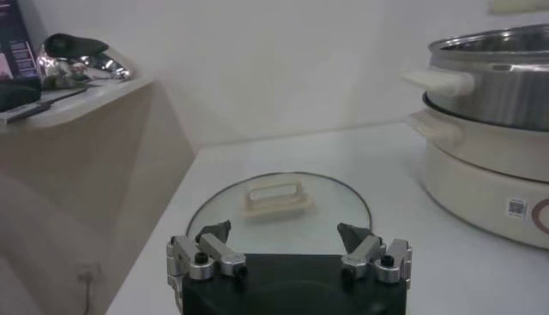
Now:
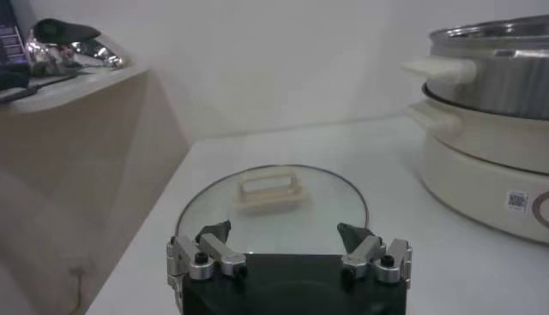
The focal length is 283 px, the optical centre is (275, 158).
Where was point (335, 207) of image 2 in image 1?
[340, 214]
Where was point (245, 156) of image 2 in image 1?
[250, 163]
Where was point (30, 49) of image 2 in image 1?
[41, 63]
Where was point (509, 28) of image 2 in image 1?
[506, 37]
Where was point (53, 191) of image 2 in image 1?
[62, 199]
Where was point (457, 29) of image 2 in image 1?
[456, 39]
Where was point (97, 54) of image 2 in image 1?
[104, 66]
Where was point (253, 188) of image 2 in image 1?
[260, 197]
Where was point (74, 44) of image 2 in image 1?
[83, 58]
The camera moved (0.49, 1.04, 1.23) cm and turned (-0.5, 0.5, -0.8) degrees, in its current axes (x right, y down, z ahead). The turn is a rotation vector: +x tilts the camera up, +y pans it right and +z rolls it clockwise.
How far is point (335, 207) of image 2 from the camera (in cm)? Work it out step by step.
Match in image 1: (340, 214)
Lens distortion: small
Corrected for the turn = (340, 214) rotated by (0.5, -0.5, 0.8) degrees = (337, 212)
Disparity in y = 212 - 207 = 5 px, too small to triangulate
Depth by eye ≈ 41.7 cm
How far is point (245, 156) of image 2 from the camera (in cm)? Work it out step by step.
Match in image 1: (250, 163)
Lens distortion: small
Corrected for the turn = (250, 163) rotated by (0.5, -0.5, 0.8) degrees = (247, 160)
Disparity in y = 160 - 156 = 4 px, too small to triangulate
Depth by eye ≈ 61.5 cm
